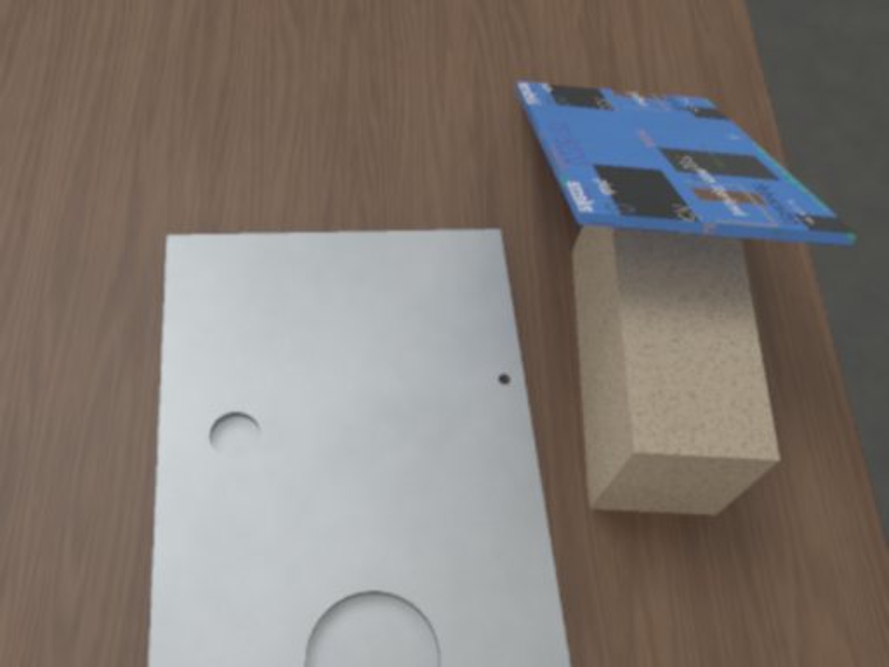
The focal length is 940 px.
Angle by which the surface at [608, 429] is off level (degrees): 90
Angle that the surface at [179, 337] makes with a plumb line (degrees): 90
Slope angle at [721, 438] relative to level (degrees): 0
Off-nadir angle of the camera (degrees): 30
